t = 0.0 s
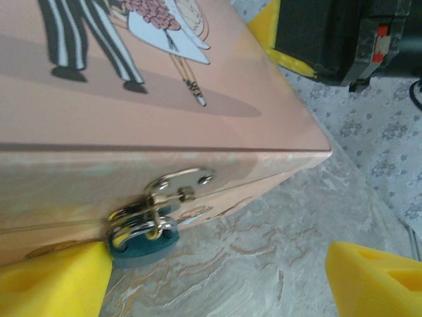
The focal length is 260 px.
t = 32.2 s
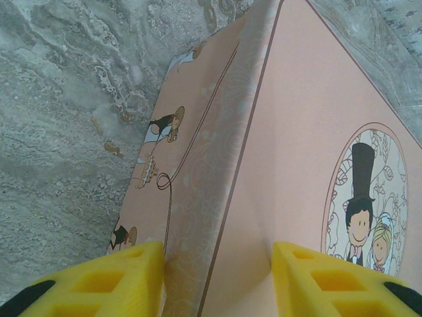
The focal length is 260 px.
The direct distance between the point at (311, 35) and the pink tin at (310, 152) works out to 5.3 cm.
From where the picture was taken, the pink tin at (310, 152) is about 11.3 cm away.
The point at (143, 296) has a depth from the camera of 7.0 cm.
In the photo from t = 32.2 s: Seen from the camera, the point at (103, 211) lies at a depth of 14.0 cm.
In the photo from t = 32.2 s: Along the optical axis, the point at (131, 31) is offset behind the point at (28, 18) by 2.9 cm.
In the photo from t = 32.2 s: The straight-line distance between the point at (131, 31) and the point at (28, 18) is 4.9 cm.
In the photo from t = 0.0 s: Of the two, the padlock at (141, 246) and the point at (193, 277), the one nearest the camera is the padlock at (141, 246).
